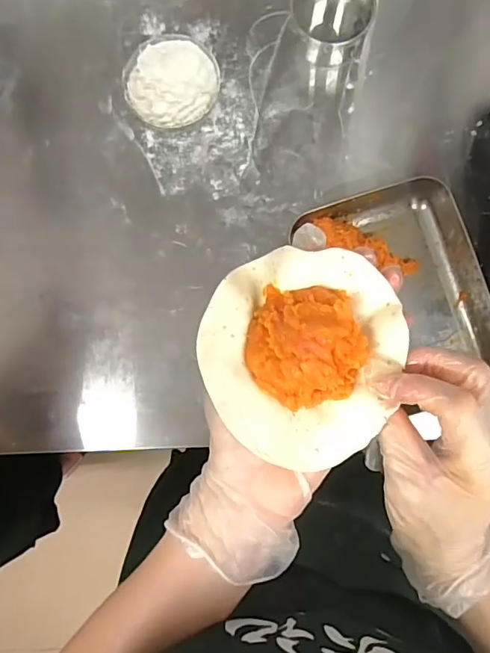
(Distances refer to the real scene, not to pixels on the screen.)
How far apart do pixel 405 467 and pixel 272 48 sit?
55.6 cm

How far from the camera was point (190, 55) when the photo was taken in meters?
0.575

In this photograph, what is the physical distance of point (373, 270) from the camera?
10.70 inches

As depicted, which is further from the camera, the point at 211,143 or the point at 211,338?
the point at 211,143

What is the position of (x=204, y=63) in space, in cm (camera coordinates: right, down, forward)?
(-4.8, -31.0, 57.5)

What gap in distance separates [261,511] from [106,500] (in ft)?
4.220

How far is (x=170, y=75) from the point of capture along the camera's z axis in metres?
0.591

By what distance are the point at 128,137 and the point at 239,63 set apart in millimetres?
169

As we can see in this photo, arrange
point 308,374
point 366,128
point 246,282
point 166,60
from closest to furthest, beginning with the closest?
point 308,374 < point 246,282 < point 166,60 < point 366,128

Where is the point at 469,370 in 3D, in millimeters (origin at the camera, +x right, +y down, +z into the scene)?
(118, 23, 255)

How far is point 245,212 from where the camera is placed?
60.1 centimetres

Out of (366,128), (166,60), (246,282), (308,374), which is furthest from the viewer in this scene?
(366,128)

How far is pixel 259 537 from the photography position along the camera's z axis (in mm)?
273

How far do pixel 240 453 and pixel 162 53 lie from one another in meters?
0.508

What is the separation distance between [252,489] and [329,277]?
125mm

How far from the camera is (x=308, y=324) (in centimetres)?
26.0

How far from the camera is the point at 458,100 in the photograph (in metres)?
0.839

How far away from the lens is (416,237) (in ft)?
1.968

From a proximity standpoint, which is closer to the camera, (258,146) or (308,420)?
(308,420)

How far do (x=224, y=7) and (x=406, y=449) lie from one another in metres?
0.603

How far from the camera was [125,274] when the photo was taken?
595 mm

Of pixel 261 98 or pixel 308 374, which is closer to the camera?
pixel 308 374

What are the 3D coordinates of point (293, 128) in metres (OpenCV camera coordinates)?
(0.061, -0.247, 0.607)
